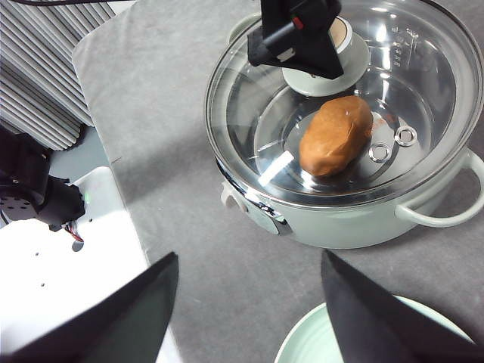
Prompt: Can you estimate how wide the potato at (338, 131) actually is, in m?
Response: 0.058

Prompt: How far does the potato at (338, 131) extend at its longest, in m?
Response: 0.089

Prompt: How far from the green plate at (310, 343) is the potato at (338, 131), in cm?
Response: 21.2

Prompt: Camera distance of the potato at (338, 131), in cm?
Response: 32.7

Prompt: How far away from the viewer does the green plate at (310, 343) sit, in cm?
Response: 34.4

